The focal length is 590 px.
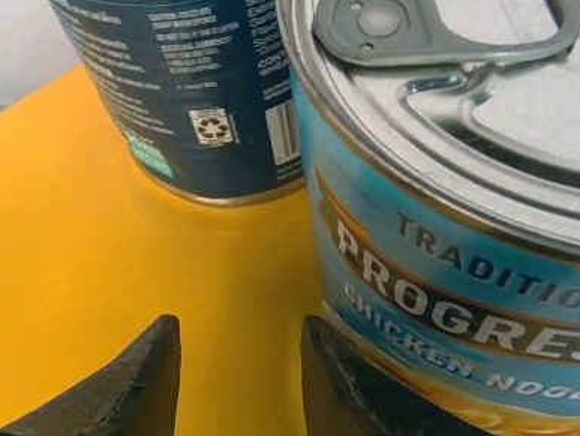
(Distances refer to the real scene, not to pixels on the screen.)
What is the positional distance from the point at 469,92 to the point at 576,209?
0.77 inches

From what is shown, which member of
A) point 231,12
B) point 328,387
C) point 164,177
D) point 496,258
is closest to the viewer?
point 496,258

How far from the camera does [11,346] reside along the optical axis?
0.174 metres

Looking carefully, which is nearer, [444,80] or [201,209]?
[444,80]

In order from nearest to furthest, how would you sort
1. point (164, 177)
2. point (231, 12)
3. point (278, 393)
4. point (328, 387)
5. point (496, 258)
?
point (496, 258), point (328, 387), point (231, 12), point (278, 393), point (164, 177)

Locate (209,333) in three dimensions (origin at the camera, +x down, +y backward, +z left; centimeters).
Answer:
(3.4, -17.1, 2.4)

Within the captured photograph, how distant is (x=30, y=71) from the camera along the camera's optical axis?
64.8cm

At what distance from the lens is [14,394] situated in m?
0.166

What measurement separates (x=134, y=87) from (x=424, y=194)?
0.099 m

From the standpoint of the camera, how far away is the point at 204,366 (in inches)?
6.51

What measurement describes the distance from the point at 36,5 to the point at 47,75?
109 mm

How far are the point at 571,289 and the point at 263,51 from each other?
3.56 inches

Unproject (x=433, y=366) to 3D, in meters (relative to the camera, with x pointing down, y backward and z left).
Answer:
(0.026, -0.103, -0.025)

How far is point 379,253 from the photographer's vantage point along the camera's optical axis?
0.088 meters

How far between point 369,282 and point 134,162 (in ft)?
0.435

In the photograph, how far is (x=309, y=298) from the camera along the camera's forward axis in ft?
0.569

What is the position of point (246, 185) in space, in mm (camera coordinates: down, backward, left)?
(-10, -180, 14)

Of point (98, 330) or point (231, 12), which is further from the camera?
point (98, 330)

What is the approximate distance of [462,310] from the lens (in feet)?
0.277

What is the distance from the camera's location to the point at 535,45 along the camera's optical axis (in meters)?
0.076

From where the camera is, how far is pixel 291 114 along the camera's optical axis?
160mm

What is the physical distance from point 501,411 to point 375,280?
1.56 inches

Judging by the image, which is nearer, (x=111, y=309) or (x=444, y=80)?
(x=444, y=80)
